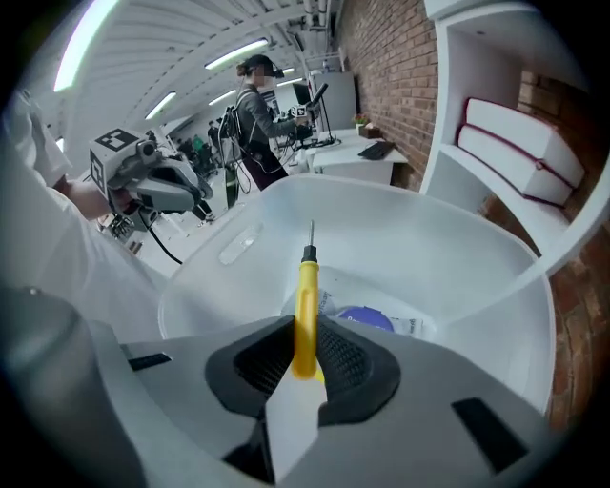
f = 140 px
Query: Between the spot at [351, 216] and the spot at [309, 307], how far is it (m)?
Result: Estimated: 0.144 metres.
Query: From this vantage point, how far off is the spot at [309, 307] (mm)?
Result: Depth: 119 millimetres.
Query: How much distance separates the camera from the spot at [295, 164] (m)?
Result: 2.317 metres from the camera.
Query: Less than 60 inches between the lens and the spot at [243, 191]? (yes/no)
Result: no
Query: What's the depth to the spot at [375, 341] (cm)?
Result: I'd estimate 6.0 centimetres.
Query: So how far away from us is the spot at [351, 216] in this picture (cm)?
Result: 20.5 centimetres from the camera.
